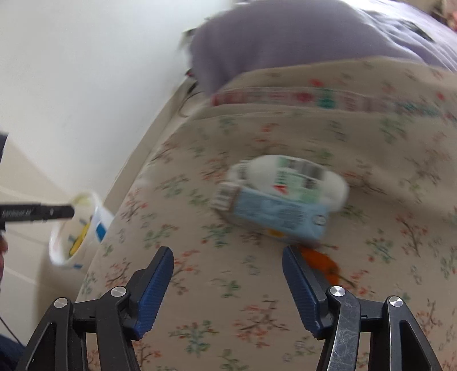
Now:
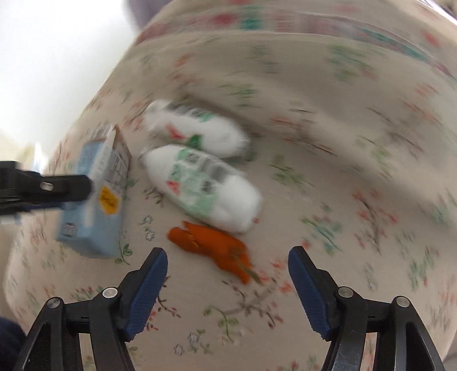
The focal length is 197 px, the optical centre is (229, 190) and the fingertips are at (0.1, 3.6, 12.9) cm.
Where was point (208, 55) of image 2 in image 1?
[294, 126]
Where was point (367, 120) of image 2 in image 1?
[404, 167]
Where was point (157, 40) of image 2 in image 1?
[238, 107]
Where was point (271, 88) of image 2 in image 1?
[343, 152]
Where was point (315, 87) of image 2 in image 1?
[371, 149]
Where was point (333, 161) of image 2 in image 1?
[382, 197]
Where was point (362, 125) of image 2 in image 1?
[402, 171]
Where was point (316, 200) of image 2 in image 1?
[373, 227]
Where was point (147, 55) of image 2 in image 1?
[226, 118]
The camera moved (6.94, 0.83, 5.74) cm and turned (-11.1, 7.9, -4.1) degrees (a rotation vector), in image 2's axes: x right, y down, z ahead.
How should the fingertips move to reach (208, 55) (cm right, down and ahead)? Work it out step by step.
Same point in image 1: (294, 126)
Lens distortion: too large to triangulate
Depth ~ 14.1 cm
Right of the camera ~ -1.9 cm
Down from the camera ~ -11.7 cm
From the fingertips = (right, down, depth) - fingertips = (-1.9, -11.7, 14.1) - (0.1, 3.6, 12.9) = (-2.0, -15.3, 1.2) cm
Between the fingers? no
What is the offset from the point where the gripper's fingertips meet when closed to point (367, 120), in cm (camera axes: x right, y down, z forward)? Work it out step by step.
Same point in image 1: (404, 167)
Lens distortion: too large to triangulate
Depth ~ 11.4 cm
Right of the camera ~ 10.3 cm
Down from the camera ~ -5.2 cm
From the fingertips = (right, down, depth) - fingertips = (10.3, -5.2, 11.4) - (0.1, 3.6, 12.9) = (10.2, -8.8, -1.5) cm
Between the fingers? no
